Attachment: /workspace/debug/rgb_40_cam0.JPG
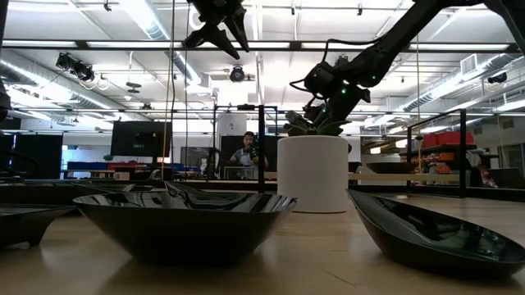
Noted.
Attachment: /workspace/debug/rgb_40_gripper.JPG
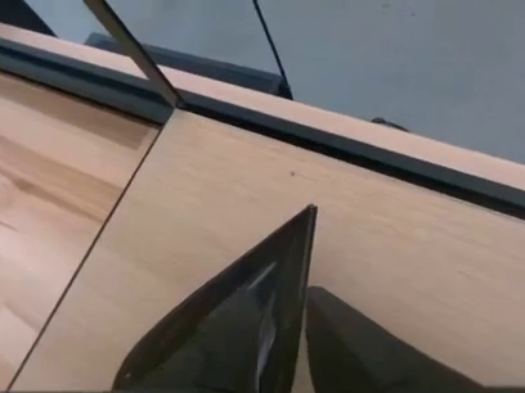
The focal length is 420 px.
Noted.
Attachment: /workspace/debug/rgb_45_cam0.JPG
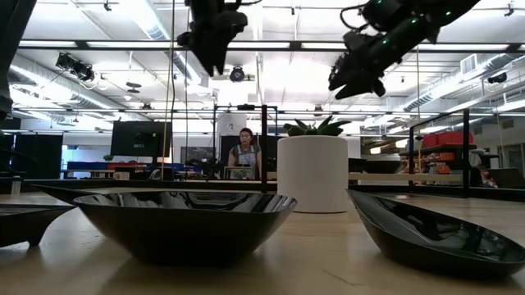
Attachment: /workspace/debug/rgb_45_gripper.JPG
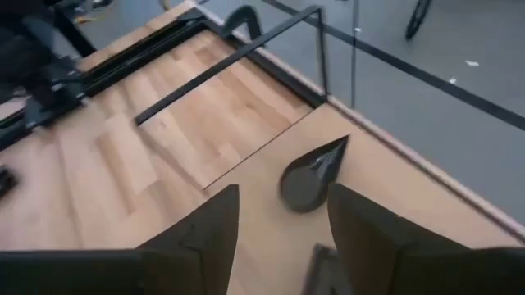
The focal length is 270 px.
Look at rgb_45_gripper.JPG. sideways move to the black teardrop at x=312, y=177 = 4.3 cm to the right
